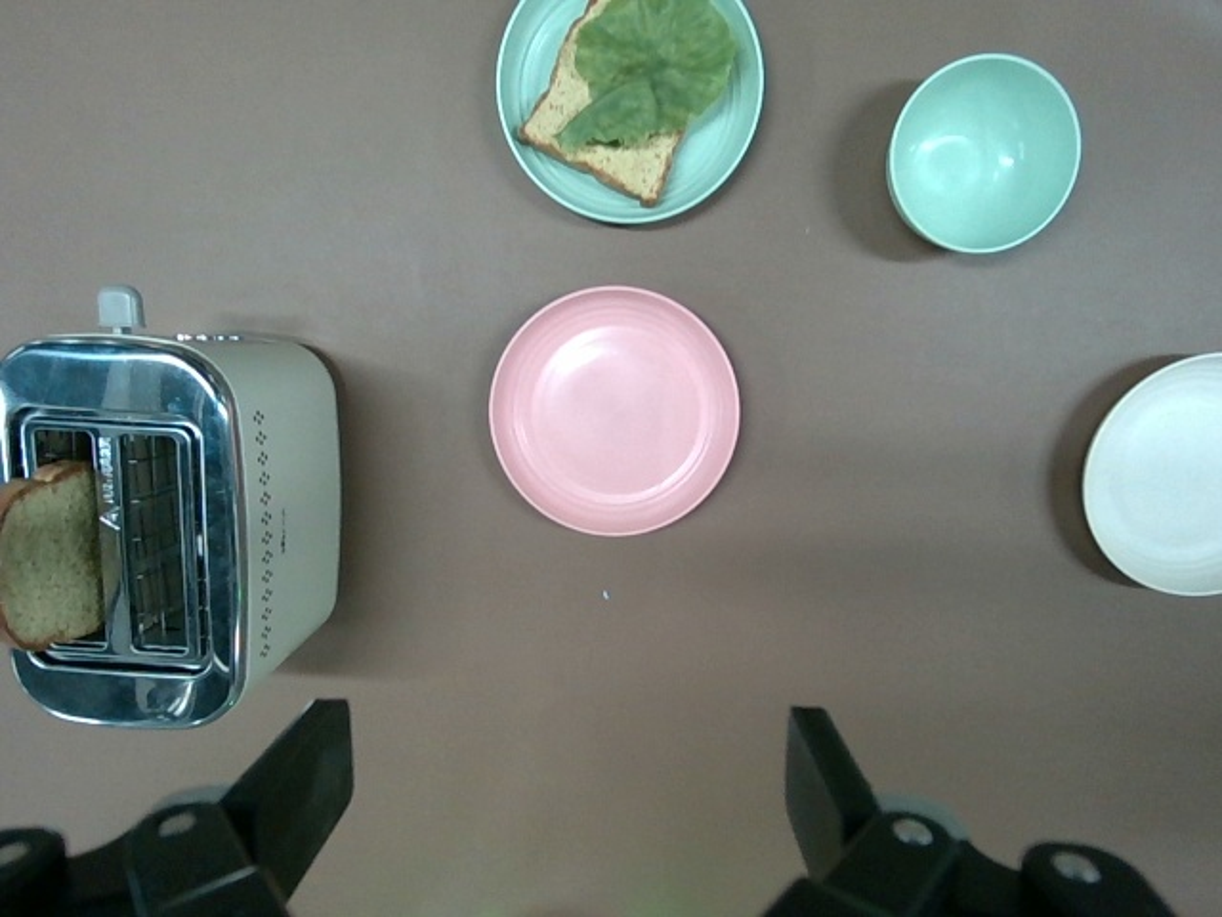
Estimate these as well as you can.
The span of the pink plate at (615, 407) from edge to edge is 20.1 centimetres.
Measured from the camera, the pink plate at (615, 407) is 60.8 centimetres away.
